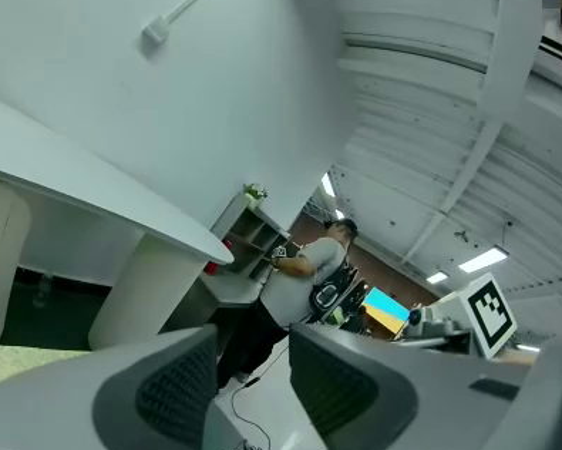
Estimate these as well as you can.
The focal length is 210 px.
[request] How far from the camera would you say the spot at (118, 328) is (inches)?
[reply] 26.7 in
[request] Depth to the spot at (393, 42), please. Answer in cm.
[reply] 117.7 cm
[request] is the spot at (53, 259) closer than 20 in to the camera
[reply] no
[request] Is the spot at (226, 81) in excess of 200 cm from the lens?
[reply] no
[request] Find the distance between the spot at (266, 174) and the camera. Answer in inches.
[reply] 63.5 in
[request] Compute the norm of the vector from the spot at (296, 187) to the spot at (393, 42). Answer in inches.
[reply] 55.8 in
